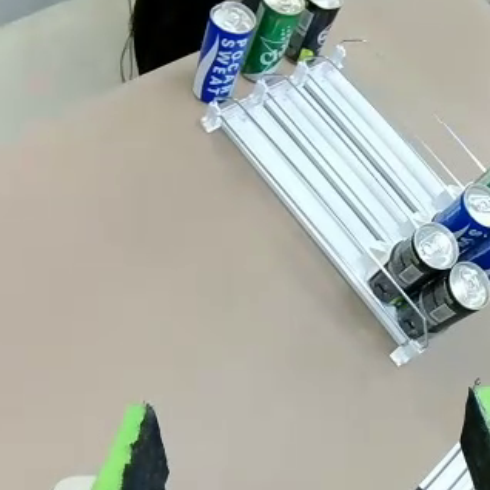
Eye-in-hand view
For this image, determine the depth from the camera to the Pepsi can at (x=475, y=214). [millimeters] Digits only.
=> 556
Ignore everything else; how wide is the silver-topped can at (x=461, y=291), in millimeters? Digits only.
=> 48
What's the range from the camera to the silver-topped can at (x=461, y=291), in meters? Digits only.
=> 0.533
